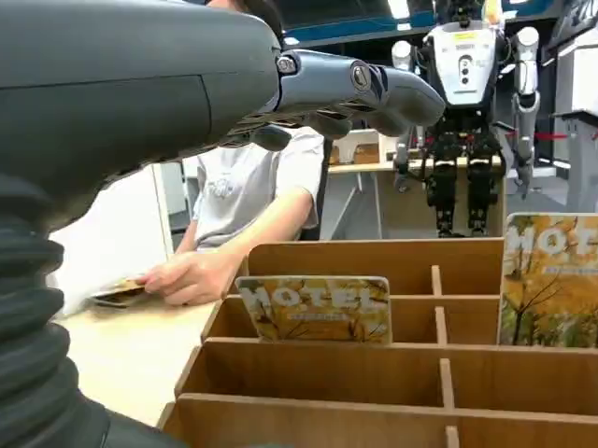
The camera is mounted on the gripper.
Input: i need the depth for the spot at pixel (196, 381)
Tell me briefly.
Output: 16.7 centimeters or so.
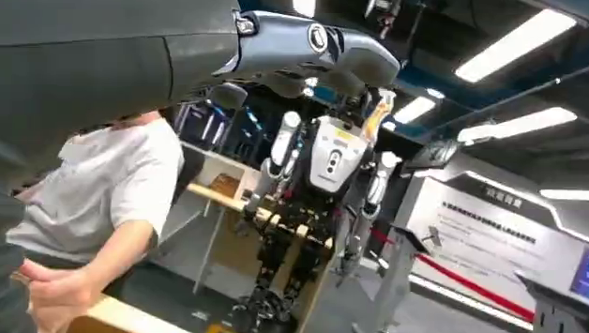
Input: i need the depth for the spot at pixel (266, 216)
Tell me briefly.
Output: 273.9 centimeters or so.
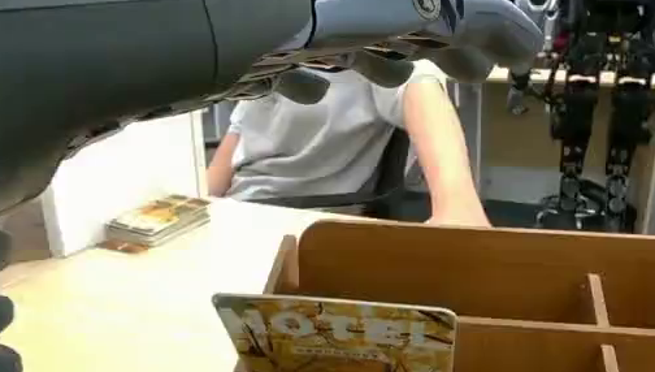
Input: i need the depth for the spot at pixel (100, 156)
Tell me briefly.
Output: 59.4 centimeters or so.
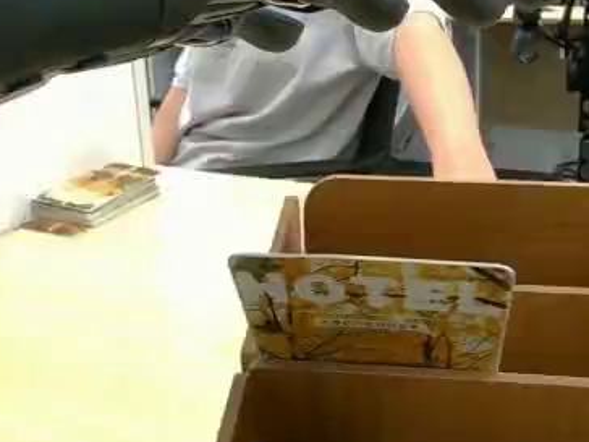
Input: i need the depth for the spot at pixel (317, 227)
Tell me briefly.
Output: 21.4 centimeters or so.
